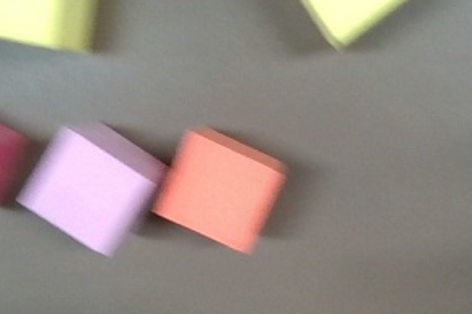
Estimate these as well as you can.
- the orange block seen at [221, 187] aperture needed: 7 cm.
